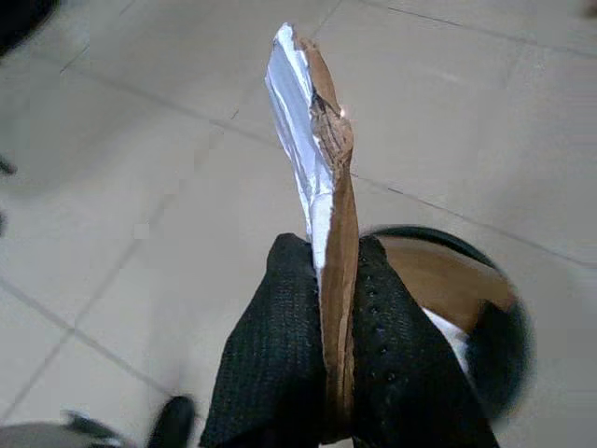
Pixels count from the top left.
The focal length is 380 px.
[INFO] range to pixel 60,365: 68.1 cm.
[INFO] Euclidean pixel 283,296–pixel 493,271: 42.2 cm.
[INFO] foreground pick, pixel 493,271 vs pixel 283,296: Pixel 283,296.
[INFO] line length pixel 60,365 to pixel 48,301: 13.4 cm.
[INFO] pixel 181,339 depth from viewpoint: 67.6 cm.
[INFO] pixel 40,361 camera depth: 68.8 cm.
